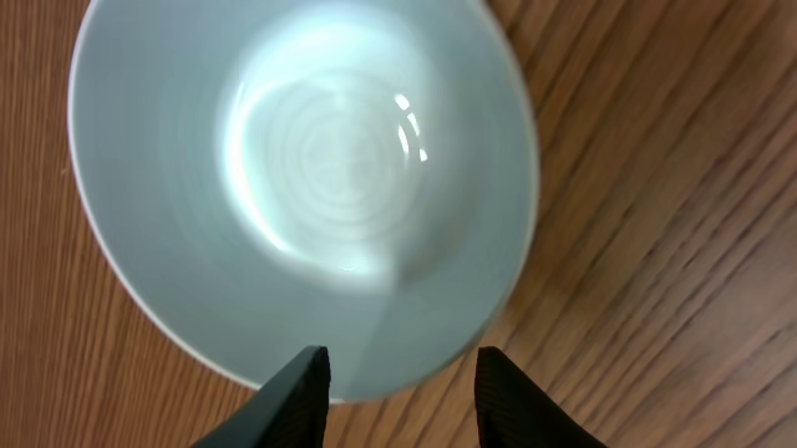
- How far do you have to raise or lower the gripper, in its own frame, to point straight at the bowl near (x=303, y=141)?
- 1.5 in up
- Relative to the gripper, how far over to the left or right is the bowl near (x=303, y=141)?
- 1.3 in to the left
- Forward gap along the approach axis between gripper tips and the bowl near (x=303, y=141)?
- around 2.6 in
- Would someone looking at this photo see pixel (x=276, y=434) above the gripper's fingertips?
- no
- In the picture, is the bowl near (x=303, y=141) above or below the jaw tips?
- above
